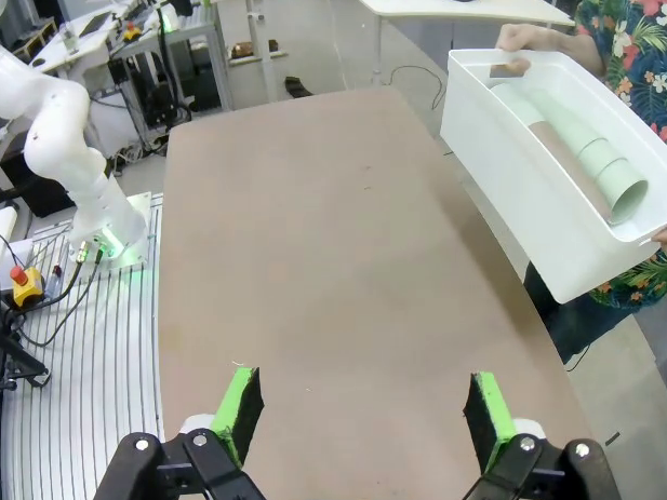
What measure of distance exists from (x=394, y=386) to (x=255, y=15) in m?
2.008

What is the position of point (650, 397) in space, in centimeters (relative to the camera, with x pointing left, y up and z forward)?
(-142.8, -65.5, 124.3)

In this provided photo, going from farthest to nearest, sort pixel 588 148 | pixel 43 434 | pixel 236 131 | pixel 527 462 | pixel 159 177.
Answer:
pixel 159 177 > pixel 236 131 > pixel 43 434 > pixel 588 148 > pixel 527 462

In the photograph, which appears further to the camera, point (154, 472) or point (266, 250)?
point (266, 250)

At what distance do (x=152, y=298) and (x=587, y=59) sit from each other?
0.966m

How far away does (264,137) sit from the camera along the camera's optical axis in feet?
2.835

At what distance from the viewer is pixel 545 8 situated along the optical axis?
1.602 metres

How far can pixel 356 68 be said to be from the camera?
2770mm

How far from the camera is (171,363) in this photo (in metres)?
0.547

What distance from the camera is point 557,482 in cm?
7.5

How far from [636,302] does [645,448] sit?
1211mm

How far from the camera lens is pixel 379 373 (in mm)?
530

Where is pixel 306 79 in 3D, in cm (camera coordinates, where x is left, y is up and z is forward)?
(20.3, 126.9, 269.5)

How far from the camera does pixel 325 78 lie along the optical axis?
8.809 feet

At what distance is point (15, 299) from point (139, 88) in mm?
1786

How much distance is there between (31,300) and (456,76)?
3.369 ft

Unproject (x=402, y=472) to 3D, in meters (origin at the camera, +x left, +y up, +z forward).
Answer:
(-0.089, -0.289, 0.442)

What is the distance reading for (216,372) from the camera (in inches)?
21.17

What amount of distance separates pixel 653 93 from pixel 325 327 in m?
0.607

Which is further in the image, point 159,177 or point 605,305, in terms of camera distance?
point 159,177

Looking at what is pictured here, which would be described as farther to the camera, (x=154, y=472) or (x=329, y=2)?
(x=329, y=2)

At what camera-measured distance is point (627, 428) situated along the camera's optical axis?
1183mm

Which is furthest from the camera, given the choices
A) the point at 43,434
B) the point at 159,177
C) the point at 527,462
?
the point at 159,177
